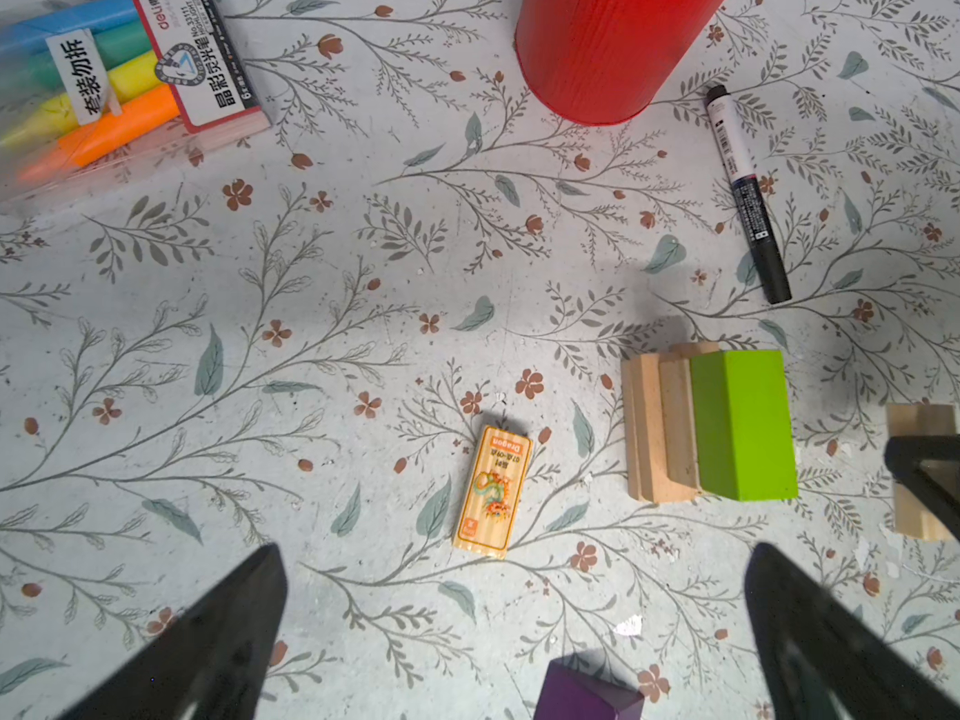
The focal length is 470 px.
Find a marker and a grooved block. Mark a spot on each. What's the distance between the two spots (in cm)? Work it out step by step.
Marker: pixel (718, 103), depth ≈ 32.0 cm
Grooved block: pixel (911, 419), depth ≈ 23.2 cm
Gap across the image ≈ 19.2 cm
Depth gap = 32.0 − 23.2 = 8.8 cm
Straight-line distance = √(gap across the image² + depth gap²) = √(19.2² + 8.8²) = 21.1 cm
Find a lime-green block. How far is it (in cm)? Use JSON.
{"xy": [741, 396], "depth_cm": 20.4}
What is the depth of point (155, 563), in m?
0.23
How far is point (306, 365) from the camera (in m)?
0.26
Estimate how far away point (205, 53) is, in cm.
26.1
